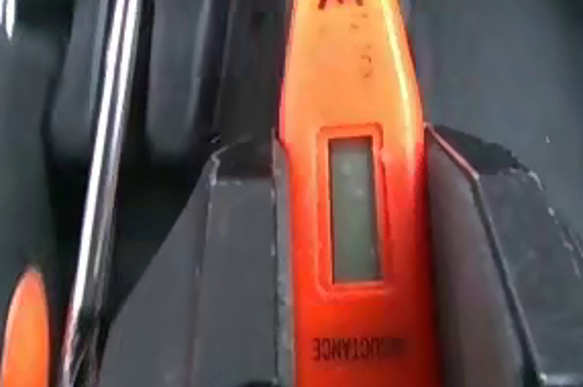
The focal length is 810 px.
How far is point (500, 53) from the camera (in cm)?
12.4
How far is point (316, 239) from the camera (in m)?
0.09
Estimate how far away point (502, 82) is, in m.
0.12
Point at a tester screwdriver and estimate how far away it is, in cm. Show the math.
Position in the image: (341, 113)
Edge pixels: (287, 157), (423, 152)
Apparent span = sqrt((423 - 287)^2 + (157 - 152)^2) = 136 px
True span ≈ 1.5 cm
Distance from the camera = focal length * true span / apparent span = 810 * 1.5 / 136 = 8.9 cm
